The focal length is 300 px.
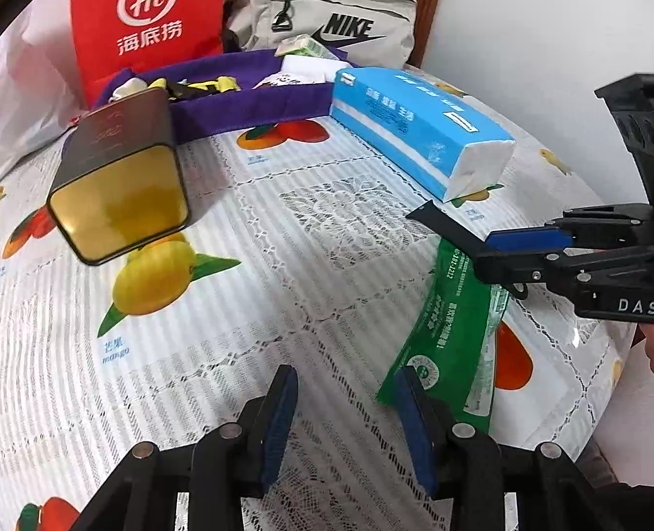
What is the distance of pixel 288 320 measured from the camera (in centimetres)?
14.0

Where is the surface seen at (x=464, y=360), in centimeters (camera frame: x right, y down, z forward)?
(6.7, 4.6, 13.1)

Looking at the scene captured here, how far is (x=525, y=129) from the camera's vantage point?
0.506 metres

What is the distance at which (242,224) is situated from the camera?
17.8 centimetres

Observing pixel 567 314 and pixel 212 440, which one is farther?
pixel 567 314

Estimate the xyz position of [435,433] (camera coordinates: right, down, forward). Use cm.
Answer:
(2.9, 4.5, 6.9)

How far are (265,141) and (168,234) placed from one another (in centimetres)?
12.4

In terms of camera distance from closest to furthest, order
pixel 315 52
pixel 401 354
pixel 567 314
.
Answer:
pixel 401 354 < pixel 567 314 < pixel 315 52

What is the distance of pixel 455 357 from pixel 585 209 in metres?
0.149

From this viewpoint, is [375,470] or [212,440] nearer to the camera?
[212,440]

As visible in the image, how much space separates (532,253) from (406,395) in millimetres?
105

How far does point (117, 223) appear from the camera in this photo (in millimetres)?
141

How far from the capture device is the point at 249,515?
0.084 metres

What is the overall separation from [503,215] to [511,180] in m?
0.081

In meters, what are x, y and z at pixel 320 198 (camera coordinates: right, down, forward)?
(-0.005, -0.045, 0.199)

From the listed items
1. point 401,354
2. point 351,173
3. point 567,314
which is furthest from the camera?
point 351,173

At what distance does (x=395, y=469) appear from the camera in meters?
0.101

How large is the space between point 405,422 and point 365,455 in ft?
0.106

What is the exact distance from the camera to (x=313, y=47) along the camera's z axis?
1.024ft

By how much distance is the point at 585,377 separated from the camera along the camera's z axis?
0.425ft

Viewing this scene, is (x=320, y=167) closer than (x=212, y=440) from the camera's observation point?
No

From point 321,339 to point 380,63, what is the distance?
1.724 feet

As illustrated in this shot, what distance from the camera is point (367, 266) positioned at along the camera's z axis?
0.542 feet
